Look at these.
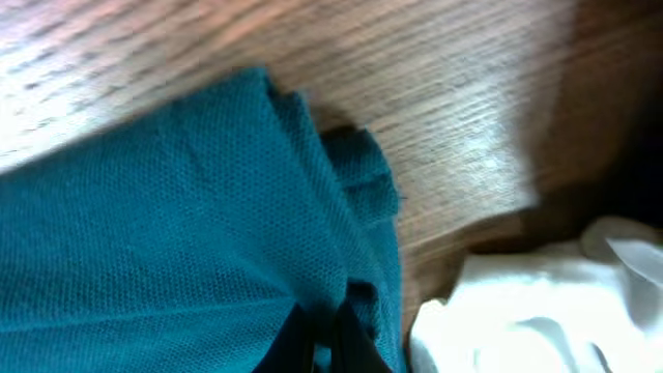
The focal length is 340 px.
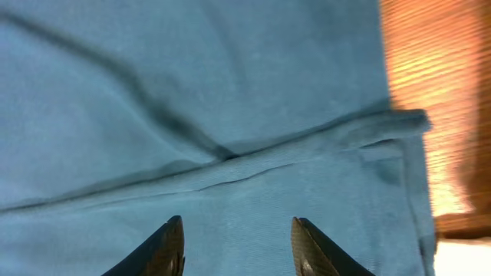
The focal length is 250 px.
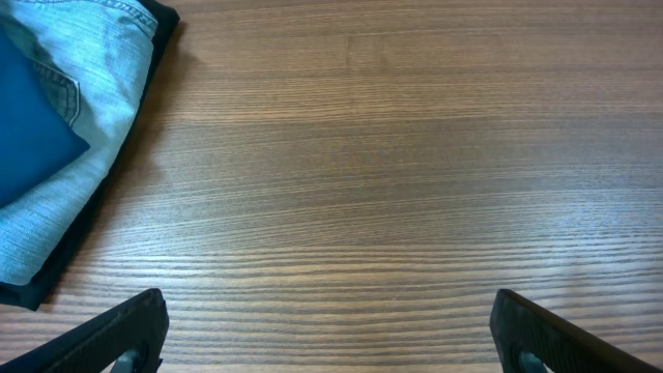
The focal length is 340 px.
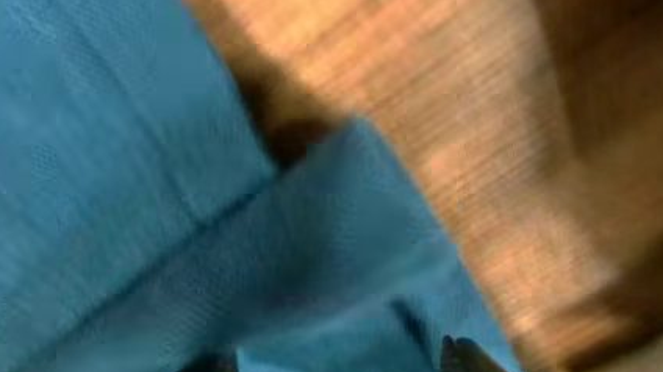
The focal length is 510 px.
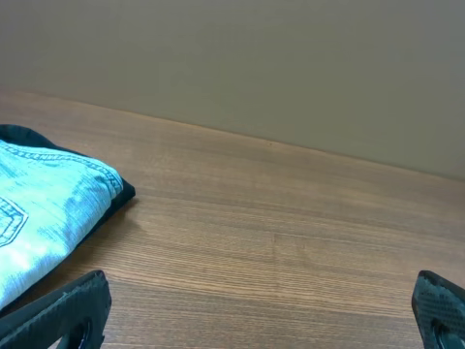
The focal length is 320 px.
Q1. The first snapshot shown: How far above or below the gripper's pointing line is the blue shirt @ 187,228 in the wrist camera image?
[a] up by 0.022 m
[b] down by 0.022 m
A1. [a]

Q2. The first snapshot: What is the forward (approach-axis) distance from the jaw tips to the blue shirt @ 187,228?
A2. 0.006 m.

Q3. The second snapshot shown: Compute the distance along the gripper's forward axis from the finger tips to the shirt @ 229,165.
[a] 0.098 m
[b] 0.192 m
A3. [a]

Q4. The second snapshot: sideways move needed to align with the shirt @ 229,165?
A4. Left by 0.011 m.

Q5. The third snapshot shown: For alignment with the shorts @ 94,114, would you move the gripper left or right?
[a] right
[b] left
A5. [b]

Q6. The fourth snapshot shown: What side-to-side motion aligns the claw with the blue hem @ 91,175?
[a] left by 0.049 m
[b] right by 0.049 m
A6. [a]

